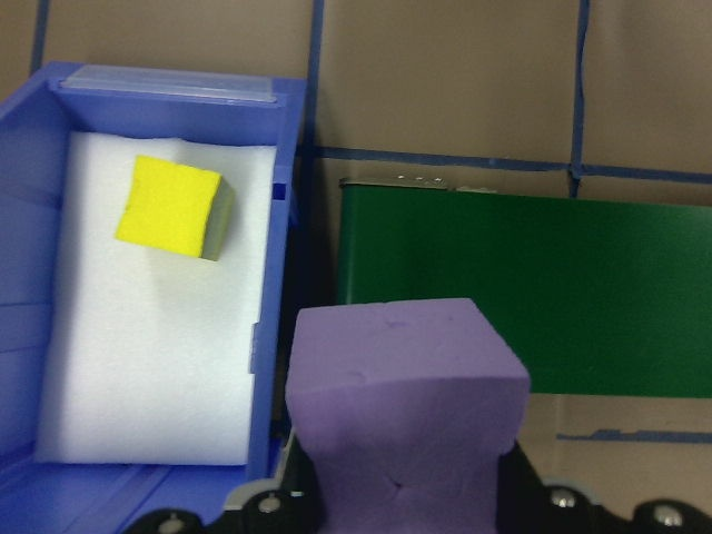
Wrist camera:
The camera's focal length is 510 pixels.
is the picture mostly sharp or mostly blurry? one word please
sharp
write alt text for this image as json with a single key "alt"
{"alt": "a gripper holding a purple foam block beside a blue bin with a yellow block inside"}
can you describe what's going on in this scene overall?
a gripper at the bottom of the view is holding a purple foam block. to the left is a blue bin with a white liner and a yellow block in it, and to the right is a long dark green object. they're on a brown surface marked with lines of blue tape.
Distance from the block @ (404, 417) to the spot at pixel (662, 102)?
47.9 centimetres
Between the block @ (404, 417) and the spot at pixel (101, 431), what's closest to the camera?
the block @ (404, 417)
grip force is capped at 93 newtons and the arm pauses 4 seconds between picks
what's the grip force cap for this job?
the grip force is capped at 93 newtons.
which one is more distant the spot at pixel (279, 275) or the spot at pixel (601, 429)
the spot at pixel (601, 429)
